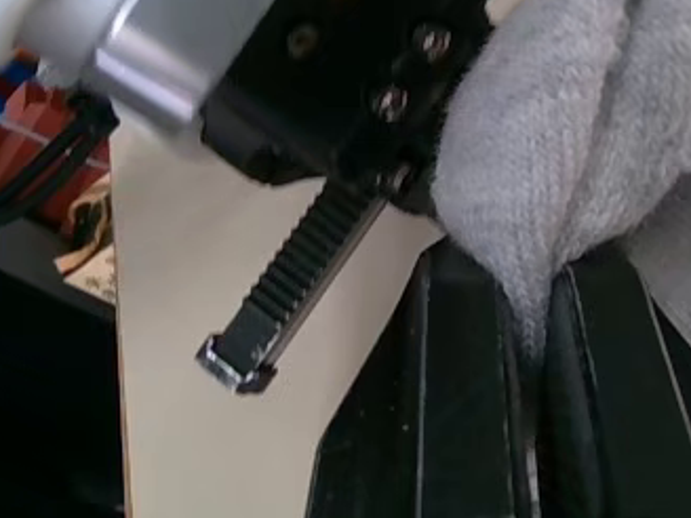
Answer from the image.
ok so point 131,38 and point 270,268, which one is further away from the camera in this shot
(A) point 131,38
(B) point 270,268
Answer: B
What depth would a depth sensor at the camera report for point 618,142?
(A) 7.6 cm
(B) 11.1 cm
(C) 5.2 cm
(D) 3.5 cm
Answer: A
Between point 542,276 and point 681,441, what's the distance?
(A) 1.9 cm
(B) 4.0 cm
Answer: A
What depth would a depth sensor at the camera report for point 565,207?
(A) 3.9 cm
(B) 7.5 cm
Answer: B
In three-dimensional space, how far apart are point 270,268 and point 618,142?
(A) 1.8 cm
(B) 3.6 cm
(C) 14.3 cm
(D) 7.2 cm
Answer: D
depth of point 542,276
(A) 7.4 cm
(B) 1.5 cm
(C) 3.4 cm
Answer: A
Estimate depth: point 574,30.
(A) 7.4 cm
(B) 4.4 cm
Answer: A
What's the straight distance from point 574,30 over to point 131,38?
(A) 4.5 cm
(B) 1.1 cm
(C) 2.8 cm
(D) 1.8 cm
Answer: A
